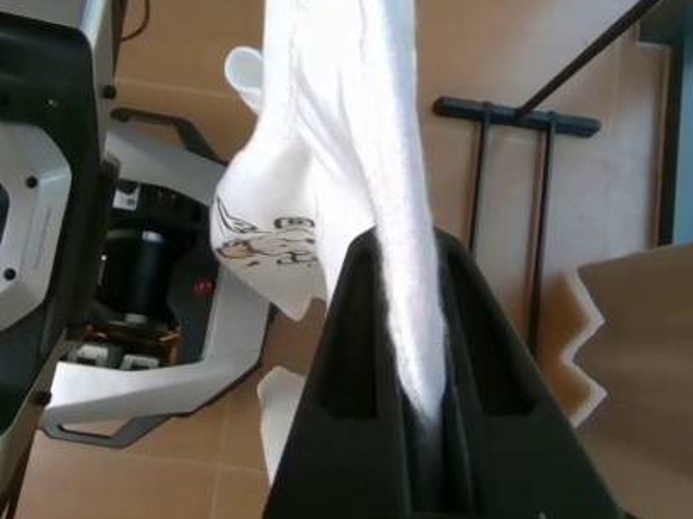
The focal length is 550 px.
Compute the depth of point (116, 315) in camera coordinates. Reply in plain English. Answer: From the lens, point (116, 315) is about 101.7 centimeters away.
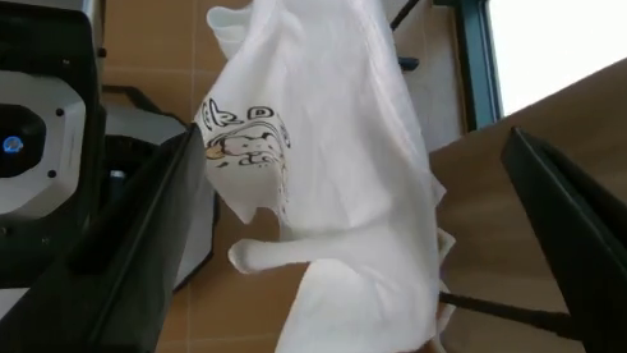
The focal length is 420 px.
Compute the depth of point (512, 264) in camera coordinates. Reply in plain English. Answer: From the lens, point (512, 264) is about 98.2 centimeters away.
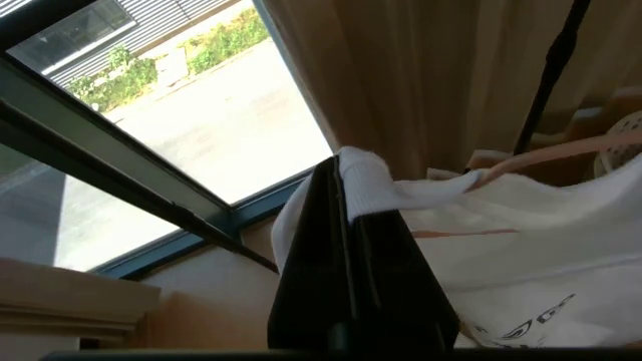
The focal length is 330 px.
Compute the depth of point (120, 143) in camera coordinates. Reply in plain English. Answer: From the lens, point (120, 143) is about 106.2 centimeters away.
